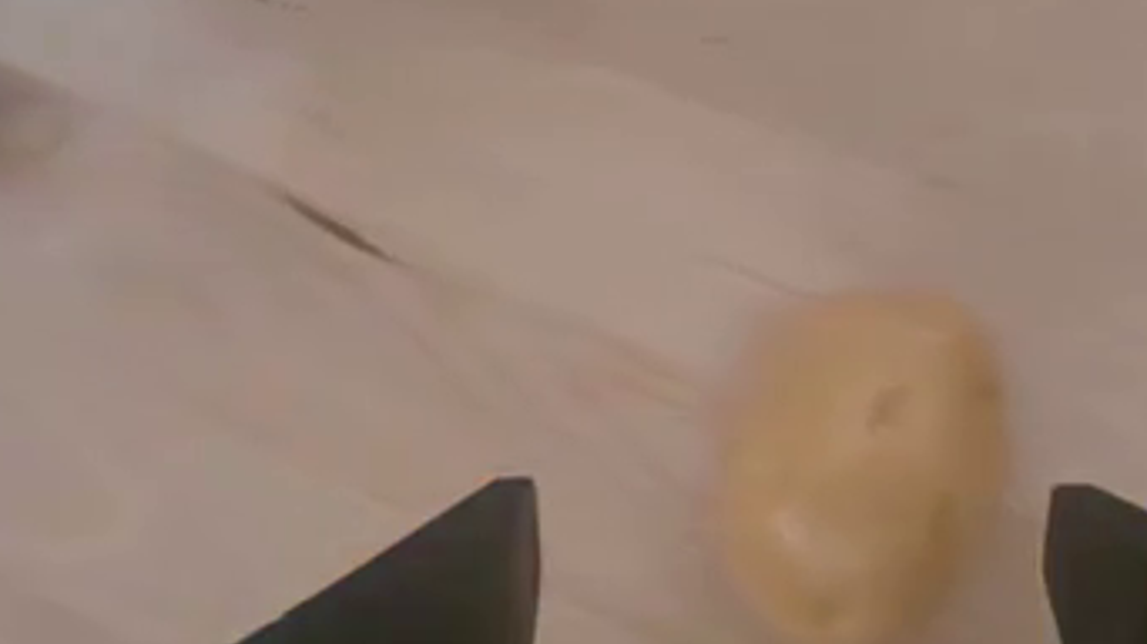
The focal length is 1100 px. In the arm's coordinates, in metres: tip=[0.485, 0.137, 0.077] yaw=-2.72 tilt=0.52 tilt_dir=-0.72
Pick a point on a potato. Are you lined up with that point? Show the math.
Potato: pixel (856, 474)
Spot straight below the gripper: (872, 505)
Offset right in the image ≈ -0.002 m
Offset up in the image ≈ 0.004 m
Image right, in the arm's axes = (cos(yaw), sin(yaw)) = (cos(-2.72), sin(-2.72)) = (-0.912, -0.409)
Image up, in the arm's axes = (-sin(yaw), cos(yaw)) = (0.409, -0.912)
Move = offset right × image right + offset up × image up = -0.002 × (-0.912, -0.409) + 0.004 × (0.409, -0.912) = (0.003, -0.003) m
New position = tip + move = (0.485, 0.137) + (0.003, -0.003) = (0.488, 0.134) m
Length of the move = √(0.003² + (-0.003)²) = 0.004 m
Lined up (within 0.02 m)? 0.004 < 0.02, so yes
